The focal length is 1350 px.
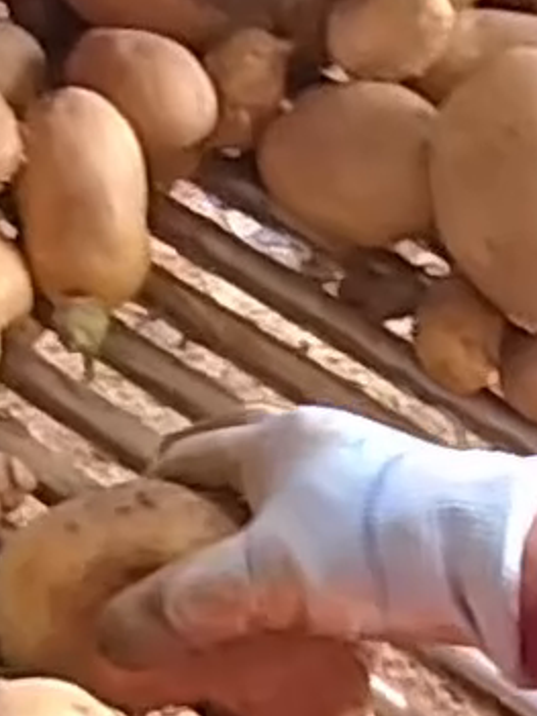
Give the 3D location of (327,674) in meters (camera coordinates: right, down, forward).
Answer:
(0.017, 0.092, 0.390)

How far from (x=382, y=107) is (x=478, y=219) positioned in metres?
0.064

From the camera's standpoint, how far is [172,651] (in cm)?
37.8

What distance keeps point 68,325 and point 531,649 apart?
0.232 meters

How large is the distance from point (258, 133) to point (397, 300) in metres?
0.087

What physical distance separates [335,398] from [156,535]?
157 millimetres

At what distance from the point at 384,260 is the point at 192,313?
0.083 metres

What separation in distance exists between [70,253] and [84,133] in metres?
0.045

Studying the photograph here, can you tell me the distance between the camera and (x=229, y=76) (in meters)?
0.533

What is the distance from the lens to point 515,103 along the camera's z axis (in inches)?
18.90

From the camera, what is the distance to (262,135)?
54.1 cm

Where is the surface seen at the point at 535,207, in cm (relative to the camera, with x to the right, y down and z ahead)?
(9.2, -5.2, 48.3)

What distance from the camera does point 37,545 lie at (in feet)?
1.352

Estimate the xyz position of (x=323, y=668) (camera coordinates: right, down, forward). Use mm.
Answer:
(16, 90, 390)

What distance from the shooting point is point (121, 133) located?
50.1 centimetres

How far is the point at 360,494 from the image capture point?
0.365 m

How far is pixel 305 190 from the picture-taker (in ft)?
1.760

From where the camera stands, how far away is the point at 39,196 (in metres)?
0.502
